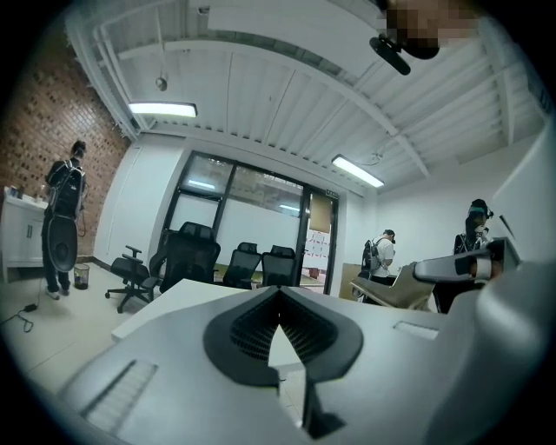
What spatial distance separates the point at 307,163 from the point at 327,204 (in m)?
1.085

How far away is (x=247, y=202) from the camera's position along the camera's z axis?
2469 millimetres

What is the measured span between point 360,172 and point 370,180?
1.021 feet

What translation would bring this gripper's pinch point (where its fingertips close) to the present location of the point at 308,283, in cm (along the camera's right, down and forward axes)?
(66.1, 126.5, 244.7)

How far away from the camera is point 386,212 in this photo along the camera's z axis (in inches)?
96.93

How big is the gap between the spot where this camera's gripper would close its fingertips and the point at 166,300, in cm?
58.4

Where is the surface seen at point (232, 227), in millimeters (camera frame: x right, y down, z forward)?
(-813, 110, 2308)

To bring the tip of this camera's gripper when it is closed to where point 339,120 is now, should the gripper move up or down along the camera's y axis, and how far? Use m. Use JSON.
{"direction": "up", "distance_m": 1.506}

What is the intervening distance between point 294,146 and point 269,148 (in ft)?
1.533

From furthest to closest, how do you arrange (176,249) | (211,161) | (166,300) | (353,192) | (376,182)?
(353,192)
(211,161)
(376,182)
(176,249)
(166,300)

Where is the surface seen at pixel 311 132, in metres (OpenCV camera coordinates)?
(0.556, -1.437, 1.842)

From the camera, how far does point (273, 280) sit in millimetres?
1611

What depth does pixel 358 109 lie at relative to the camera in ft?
4.095

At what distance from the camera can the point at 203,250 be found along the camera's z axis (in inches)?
44.84

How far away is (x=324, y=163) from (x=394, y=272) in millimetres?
2635

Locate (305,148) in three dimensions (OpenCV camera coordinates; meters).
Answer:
(0.522, -1.350, 2.201)

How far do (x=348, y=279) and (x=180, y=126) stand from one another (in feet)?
14.988

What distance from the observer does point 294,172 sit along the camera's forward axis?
2631 mm

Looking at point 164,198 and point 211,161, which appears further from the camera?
point 211,161

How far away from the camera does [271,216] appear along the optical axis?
2572 millimetres

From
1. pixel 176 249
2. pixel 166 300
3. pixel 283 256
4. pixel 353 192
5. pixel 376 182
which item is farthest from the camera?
pixel 353 192

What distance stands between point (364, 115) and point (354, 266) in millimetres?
2751

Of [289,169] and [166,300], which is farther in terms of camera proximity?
[289,169]

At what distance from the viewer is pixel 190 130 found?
1.893m

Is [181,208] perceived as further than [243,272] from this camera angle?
Yes

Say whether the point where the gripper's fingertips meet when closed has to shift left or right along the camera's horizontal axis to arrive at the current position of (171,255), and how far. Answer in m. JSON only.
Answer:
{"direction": "left", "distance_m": 0.946}

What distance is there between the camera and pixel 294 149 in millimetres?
2316
